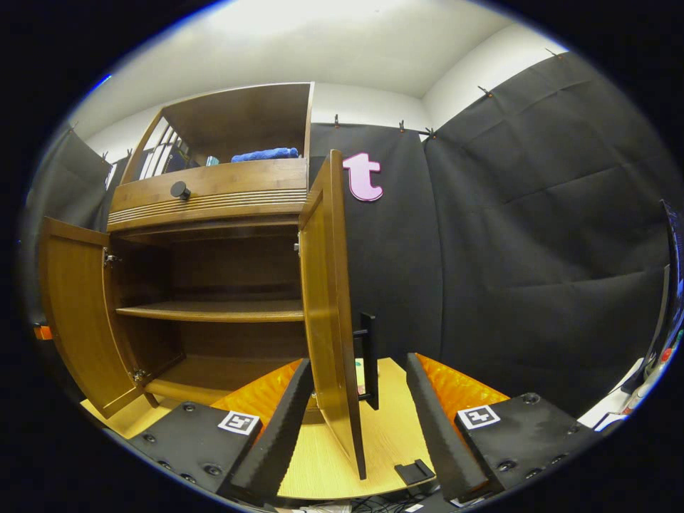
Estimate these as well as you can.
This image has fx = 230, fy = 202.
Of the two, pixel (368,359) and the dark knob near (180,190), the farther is the dark knob near (180,190).
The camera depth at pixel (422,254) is 109.7 cm.
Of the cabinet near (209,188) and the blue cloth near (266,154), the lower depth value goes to the cabinet.
